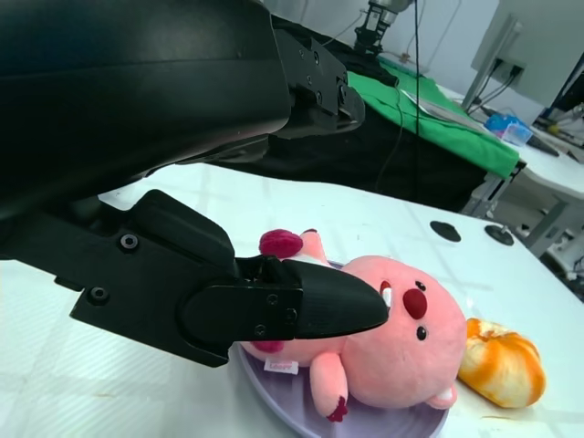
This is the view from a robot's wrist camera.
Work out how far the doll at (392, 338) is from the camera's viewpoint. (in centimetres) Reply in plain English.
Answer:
From the lens, the doll at (392, 338) is about 25.3 centimetres away.
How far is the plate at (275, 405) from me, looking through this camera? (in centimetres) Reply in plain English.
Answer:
The plate at (275, 405) sits 24.7 centimetres from the camera.
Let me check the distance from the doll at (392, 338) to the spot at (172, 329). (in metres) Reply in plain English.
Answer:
Straight-line distance, the doll at (392, 338) to the spot at (172, 329): 0.196 metres.
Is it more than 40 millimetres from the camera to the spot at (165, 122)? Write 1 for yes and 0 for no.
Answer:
1
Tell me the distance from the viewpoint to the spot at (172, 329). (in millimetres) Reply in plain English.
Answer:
In camera coordinates, the spot at (172, 329) has a depth of 94 millimetres.
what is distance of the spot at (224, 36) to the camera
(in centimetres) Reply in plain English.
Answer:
The spot at (224, 36) sits 7.1 centimetres from the camera.
